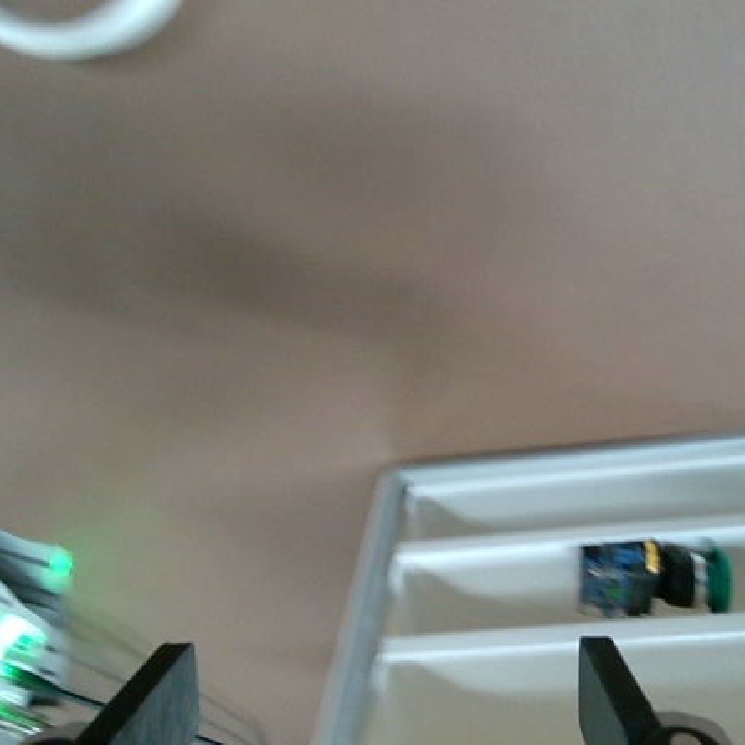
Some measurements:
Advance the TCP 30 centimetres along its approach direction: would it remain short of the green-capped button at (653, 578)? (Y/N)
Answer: N
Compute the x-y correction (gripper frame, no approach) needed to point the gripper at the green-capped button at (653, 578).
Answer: 12.7 centimetres right and 4.3 centimetres down
